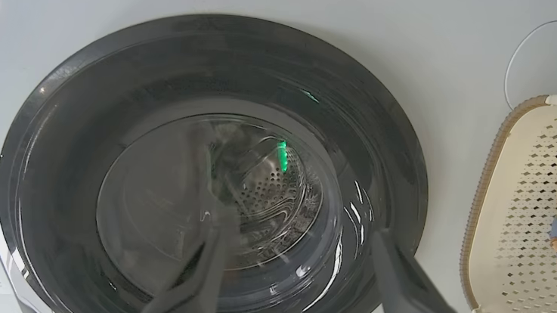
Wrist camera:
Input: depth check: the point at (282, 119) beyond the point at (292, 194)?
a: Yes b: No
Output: b
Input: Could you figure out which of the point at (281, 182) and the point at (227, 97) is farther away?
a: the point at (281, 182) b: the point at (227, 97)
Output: a
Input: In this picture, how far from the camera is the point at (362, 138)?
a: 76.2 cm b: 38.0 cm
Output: b
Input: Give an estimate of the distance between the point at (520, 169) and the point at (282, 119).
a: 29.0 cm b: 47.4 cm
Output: a
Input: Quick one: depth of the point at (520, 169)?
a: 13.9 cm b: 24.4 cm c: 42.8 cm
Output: c
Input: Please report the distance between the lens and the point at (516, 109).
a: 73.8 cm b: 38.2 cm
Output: b
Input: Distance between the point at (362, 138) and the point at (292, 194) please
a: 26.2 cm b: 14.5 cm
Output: b
